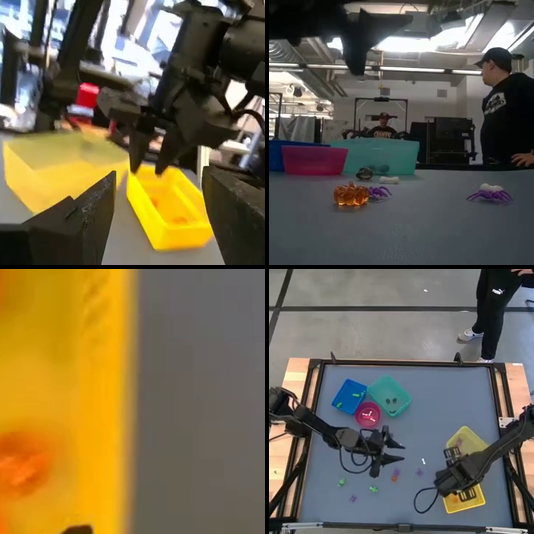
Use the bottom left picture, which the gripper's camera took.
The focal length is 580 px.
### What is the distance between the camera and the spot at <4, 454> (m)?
0.197 metres

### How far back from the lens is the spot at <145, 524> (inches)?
8.3 inches

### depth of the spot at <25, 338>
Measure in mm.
187 millimetres

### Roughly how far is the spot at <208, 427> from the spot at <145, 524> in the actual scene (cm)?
4.3 centimetres

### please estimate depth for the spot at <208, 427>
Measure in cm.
20.0 centimetres

